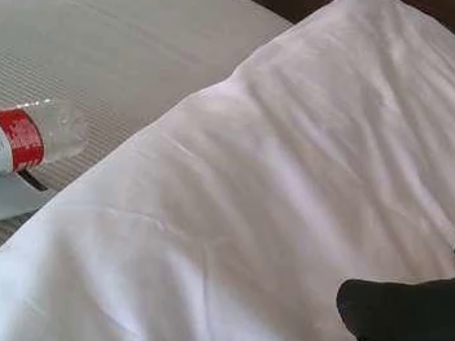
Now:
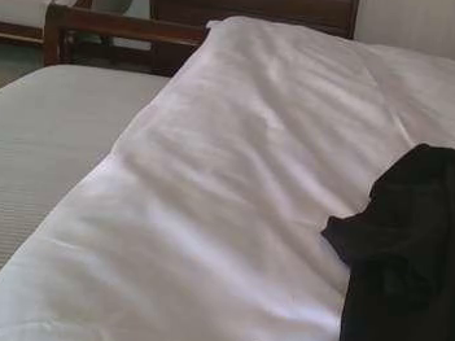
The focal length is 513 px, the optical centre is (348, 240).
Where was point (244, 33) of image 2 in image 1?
[377, 4]
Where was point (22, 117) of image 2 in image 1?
[147, 9]
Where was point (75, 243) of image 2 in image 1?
[195, 152]
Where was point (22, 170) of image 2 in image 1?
[134, 59]
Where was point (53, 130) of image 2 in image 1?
[172, 31]
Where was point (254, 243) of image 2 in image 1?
[355, 215]
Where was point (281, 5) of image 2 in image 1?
out of view
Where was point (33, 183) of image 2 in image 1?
[140, 75]
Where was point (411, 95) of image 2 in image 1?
out of view
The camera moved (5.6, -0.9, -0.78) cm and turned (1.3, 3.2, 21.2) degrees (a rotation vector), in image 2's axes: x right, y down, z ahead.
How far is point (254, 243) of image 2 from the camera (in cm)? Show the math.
In image 1: (355, 215)
Lens distortion: small
With the camera's turn undone = (355, 215) rotated by (-1.3, -3.2, -21.2) degrees = (320, 231)
Shift in x = 320 - 254 = 66 px
Pixels from centre = 320 - 348 = -28 px
Depth = (focal length × move right - pixels from centre × move ahead) / shift = (513 × 5.6 - (-28) × (-0.78)) / 66 = (2872.8 - 21.84) / 66 = 2850.96 / 66 = 43.2 cm
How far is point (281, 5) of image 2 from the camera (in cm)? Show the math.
In image 1: out of view, so can't triangulate
Depth ≈ 286.5 cm
